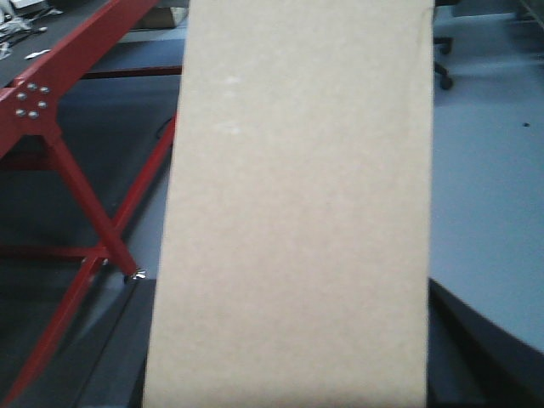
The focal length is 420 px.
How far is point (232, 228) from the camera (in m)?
0.081
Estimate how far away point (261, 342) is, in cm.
7.8
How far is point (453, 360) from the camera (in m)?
0.079
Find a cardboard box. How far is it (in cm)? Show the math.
Location: (297, 213)
Edge pixels: (166, 201), (430, 207)
Apparent size = √((430 - 166)² + (207 - 201)²) = 264 px
Physical size ≈ 5.0 cm
Depth = focal length · physical size / apparent size = 420 · 5.0 / 264 = 8.0 cm
